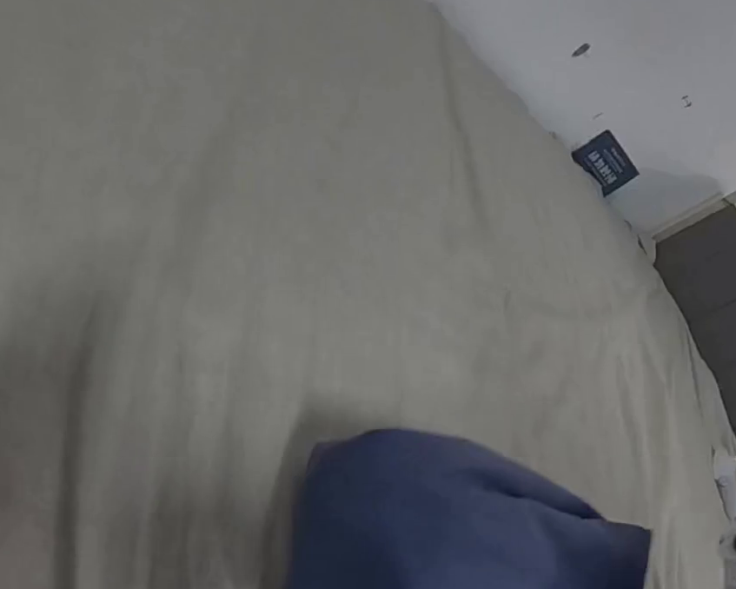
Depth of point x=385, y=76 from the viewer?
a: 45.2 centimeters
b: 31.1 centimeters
a: 45.2 centimeters

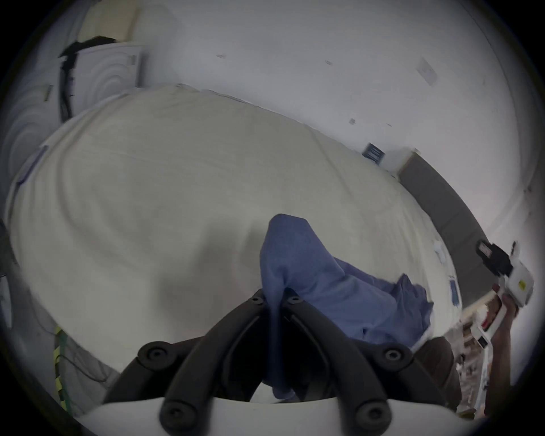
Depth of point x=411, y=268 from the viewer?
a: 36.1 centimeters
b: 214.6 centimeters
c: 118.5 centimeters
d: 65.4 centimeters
a: 36.1 centimeters

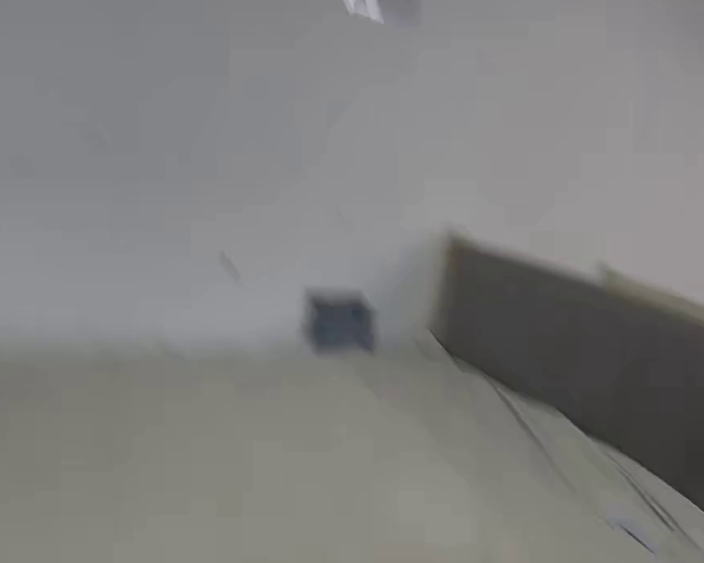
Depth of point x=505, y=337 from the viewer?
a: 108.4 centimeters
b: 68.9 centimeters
a: 108.4 centimeters

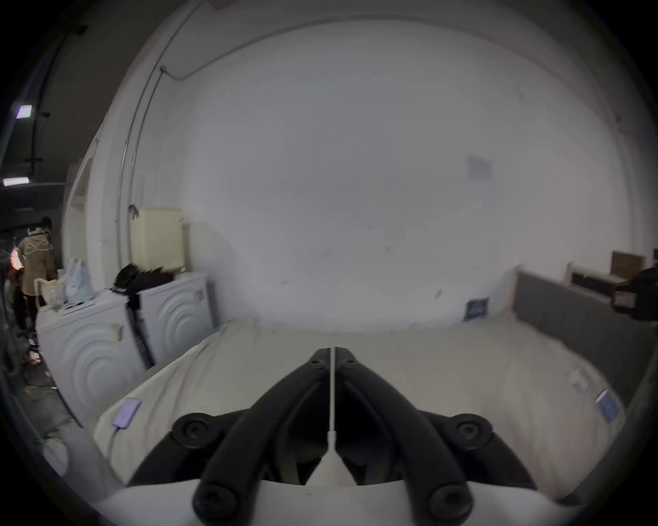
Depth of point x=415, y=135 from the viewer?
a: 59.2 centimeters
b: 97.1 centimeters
b: 97.1 centimeters

